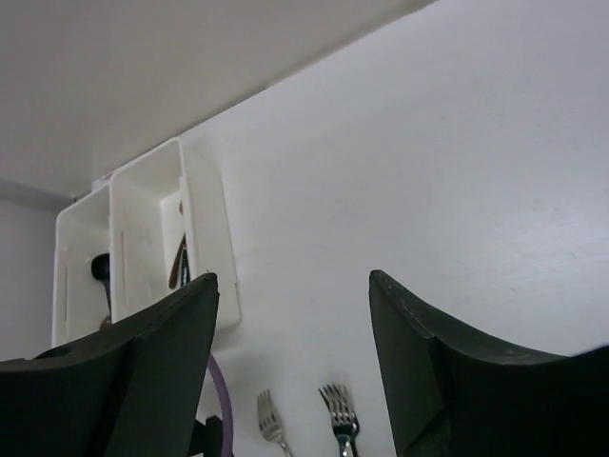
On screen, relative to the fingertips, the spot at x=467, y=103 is higher.
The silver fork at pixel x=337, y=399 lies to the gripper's right.
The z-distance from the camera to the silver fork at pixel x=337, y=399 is 0.412 meters.
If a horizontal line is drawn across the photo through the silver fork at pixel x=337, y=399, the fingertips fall above it.
